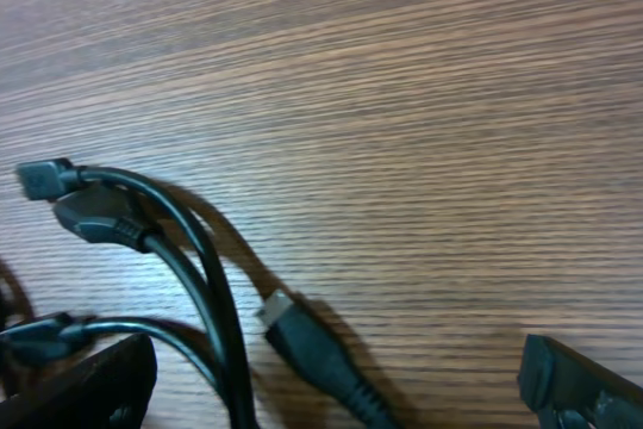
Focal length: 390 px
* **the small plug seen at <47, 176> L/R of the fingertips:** Left
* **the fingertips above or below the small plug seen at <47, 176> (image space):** Below
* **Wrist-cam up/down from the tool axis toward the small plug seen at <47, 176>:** Up
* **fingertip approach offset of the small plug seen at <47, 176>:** 2.6 in
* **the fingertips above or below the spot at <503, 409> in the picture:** Above
